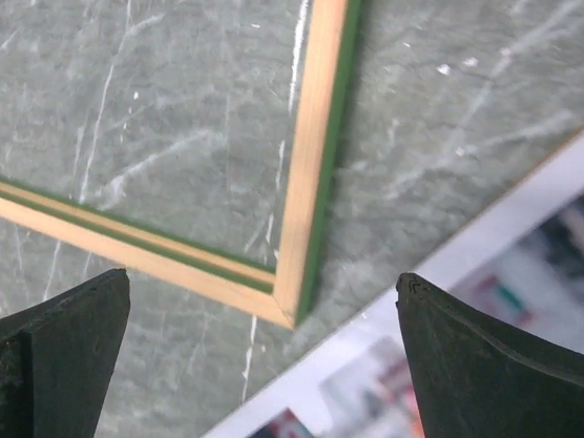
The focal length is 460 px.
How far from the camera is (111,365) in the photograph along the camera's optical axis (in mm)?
133

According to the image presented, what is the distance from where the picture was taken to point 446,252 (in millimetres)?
207

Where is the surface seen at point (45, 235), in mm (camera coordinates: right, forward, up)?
(-185, 335, -13)

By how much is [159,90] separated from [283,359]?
17.1 centimetres

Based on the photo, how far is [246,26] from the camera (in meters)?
0.23

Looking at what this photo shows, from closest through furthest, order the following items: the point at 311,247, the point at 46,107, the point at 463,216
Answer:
the point at 463,216 < the point at 311,247 < the point at 46,107

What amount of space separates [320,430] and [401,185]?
0.15m

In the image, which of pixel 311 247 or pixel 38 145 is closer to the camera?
pixel 311 247

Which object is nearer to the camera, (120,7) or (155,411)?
(120,7)

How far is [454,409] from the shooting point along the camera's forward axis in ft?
0.33

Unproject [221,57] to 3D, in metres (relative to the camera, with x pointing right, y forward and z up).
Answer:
(-0.038, 0.239, 0.085)

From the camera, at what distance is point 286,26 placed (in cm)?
22.0

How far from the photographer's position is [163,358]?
1.012ft

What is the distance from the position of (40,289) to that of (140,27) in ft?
0.72

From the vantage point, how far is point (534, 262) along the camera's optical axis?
0.19m

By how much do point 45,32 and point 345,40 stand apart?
8.15 inches

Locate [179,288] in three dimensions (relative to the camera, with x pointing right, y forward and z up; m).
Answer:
(-0.072, 0.288, -0.044)

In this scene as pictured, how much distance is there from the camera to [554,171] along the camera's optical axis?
0.599ft

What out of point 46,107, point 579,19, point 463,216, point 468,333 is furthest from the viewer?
point 46,107

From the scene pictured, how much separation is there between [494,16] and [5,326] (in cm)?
19.6

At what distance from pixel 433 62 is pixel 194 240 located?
6.40 inches

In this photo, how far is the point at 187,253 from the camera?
274mm

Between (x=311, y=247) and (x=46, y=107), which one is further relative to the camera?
(x=46, y=107)
